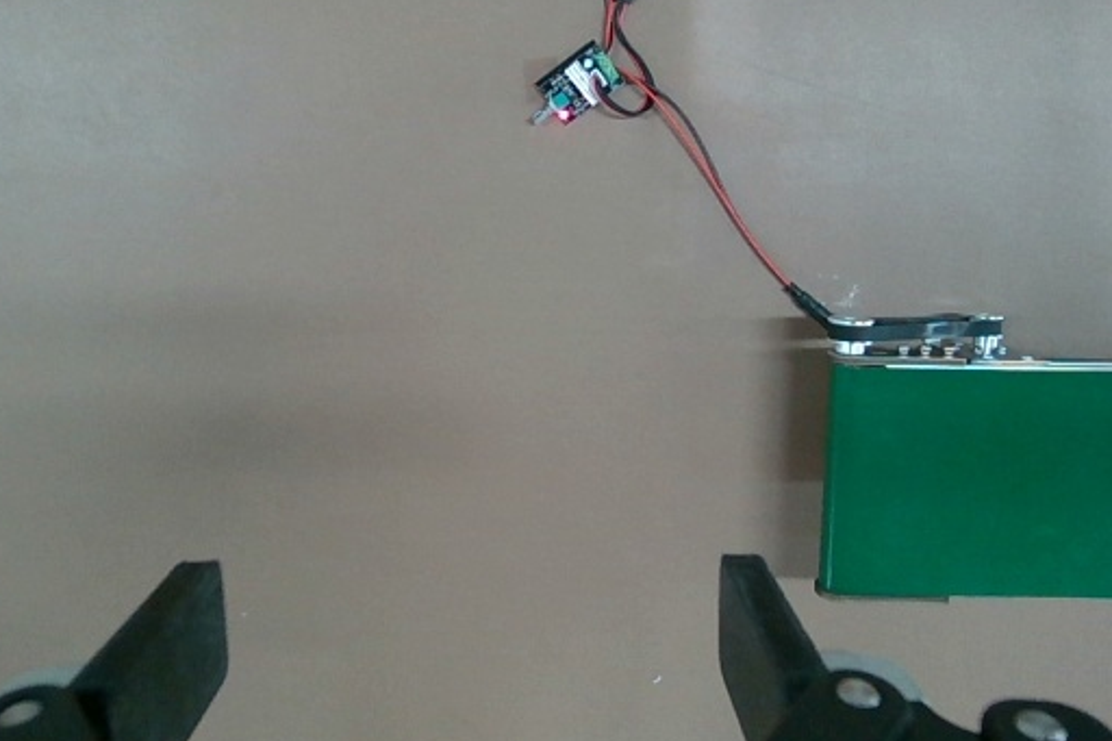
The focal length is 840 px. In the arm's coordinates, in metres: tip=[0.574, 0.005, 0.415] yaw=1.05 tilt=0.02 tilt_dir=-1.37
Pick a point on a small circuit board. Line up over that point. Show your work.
Small circuit board: pixel (570, 92)
Where the gripper would land: (526, 287)
Error right in the picture ≈ 0.032 m
Error up in the picture ≈ 0.131 m
Picture right, in the arm's axes = (cos(yaw), sin(yaw)) = (cos(1.05), sin(1.05)) = (0.498, 0.867)
Picture up, in the arm's axes = (-sin(yaw), cos(yaw)) = (-0.867, 0.498)
Move = error right × picture right + error up × picture up = 0.032 × (0.498, 0.867) + 0.131 × (-0.867, 0.498) = (-0.098, 0.093) m
New position = tip + move = (0.574, 0.005) + (-0.098, 0.093) = (0.476, 0.098) m
Distance to move = √((-0.098)² + 0.093²) = 0.135 m
Lined up to begin with (within 0.02 m)? 0.135 ≥ 0.02, so no
